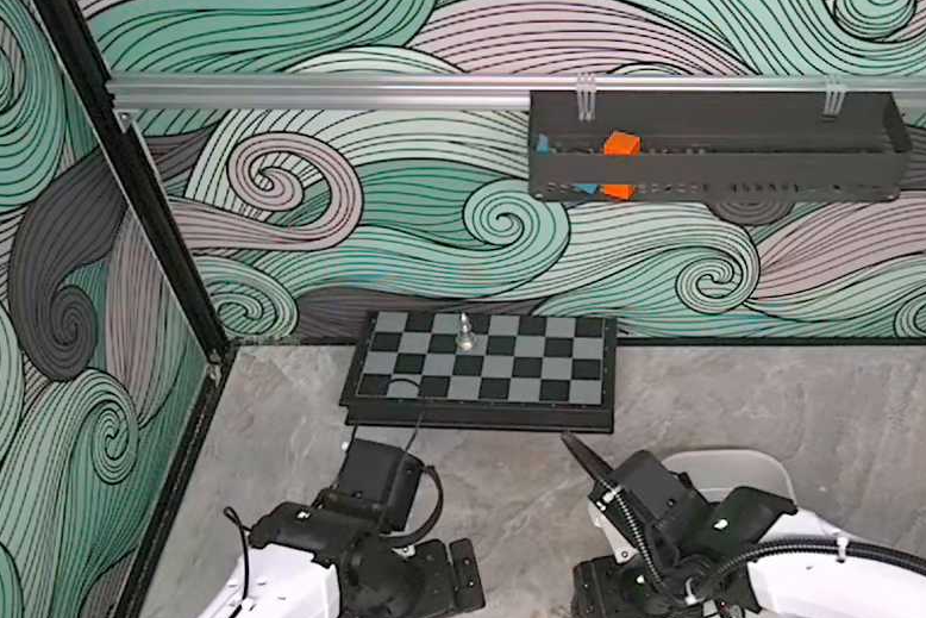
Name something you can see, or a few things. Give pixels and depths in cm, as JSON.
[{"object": "black chessboard", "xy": [532, 372], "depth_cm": 115.3}, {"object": "orange block in tray", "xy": [617, 142], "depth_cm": 88.9}]
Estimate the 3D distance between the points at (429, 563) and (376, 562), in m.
0.142
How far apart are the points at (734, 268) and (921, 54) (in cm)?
35.3
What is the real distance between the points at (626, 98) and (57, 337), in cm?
66.1
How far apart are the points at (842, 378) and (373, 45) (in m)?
0.733
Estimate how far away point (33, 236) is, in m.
0.876
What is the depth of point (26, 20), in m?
0.873
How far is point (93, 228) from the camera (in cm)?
98.4
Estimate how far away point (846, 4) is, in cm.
91.7
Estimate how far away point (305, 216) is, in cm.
111.7
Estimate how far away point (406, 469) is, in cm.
70.5
